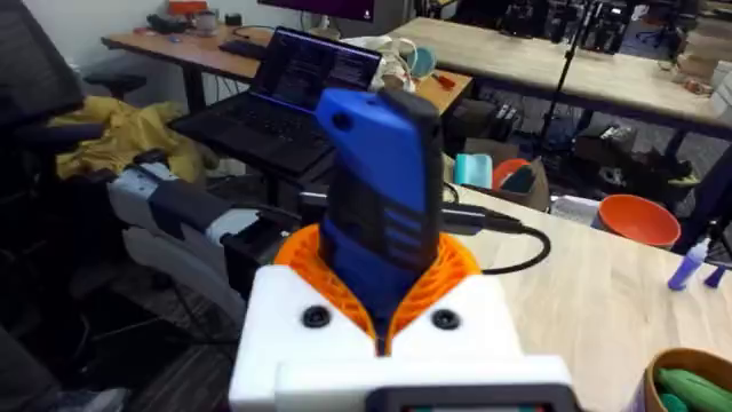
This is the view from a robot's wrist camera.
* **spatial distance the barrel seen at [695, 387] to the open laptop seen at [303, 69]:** 0.91 m.
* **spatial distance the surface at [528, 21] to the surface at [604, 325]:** 2.21 m.
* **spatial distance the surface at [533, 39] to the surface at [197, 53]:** 1.84 m.
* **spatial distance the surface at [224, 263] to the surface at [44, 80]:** 1.24 m.
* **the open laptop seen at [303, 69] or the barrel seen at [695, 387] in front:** The barrel.
